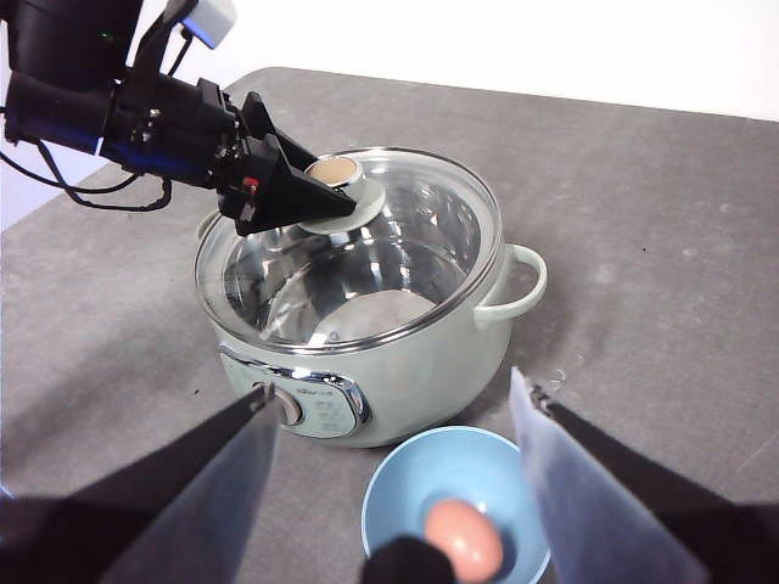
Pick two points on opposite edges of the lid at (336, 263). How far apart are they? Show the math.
True span: about 22.9 cm
Edges: (222, 326), (484, 184)
Apparent span = sqrt((484 - 222)^2 + (326 - 184)^2) = 298 px
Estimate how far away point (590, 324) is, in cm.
50.4
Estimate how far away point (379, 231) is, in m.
0.522
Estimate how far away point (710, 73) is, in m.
0.676
